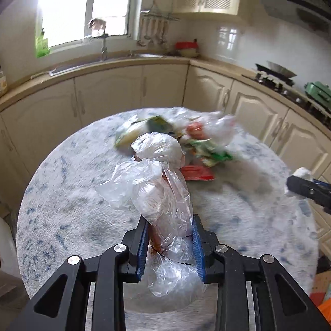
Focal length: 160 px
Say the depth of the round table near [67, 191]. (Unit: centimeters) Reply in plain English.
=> 20.9 cm from the camera.
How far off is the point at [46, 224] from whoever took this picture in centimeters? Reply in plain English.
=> Estimated at 16.5 cm.
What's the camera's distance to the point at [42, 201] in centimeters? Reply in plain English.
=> 19.0 cm, roughly.
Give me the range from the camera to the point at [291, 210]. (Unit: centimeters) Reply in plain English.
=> The depth is 21.7 cm.
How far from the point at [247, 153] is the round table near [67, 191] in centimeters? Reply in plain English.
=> ~35.4 cm
